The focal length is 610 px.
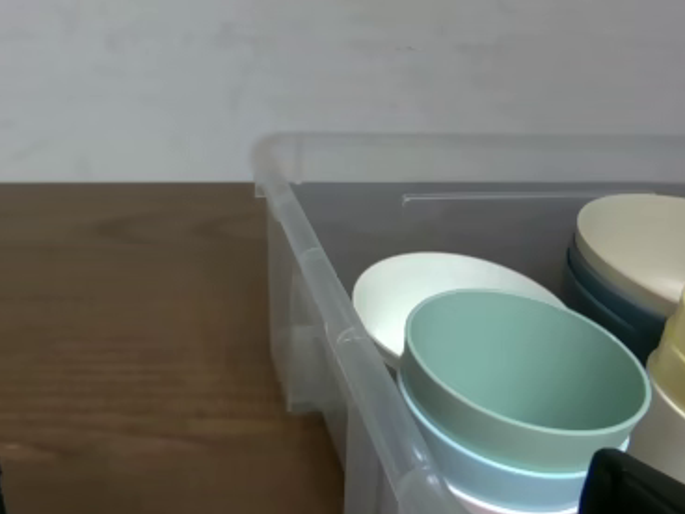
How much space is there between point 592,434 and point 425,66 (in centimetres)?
48.7

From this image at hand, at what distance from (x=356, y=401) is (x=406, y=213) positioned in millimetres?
237

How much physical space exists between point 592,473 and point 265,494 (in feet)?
0.75

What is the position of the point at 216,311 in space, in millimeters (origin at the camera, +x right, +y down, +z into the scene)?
(-90, 39, 421)

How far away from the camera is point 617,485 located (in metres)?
0.09

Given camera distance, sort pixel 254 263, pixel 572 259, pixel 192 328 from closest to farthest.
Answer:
1. pixel 572 259
2. pixel 192 328
3. pixel 254 263

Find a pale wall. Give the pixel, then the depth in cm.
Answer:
(239, 28), 54.5 cm

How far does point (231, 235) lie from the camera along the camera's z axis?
0.52 meters

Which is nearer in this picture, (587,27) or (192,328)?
(192,328)

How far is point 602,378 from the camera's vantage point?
0.694 feet

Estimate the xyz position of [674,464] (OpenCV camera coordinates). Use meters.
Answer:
(0.130, 0.082, 0.249)

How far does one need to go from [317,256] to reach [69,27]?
41.6 centimetres

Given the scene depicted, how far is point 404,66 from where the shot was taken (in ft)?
1.96

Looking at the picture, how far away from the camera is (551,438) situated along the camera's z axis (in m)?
0.17

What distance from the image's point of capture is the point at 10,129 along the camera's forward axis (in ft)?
1.76

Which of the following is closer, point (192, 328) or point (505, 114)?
point (192, 328)

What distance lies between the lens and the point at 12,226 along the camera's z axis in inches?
19.09

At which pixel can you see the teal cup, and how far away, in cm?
(522,382), 23.7 cm

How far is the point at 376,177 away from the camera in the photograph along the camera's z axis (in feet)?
1.24
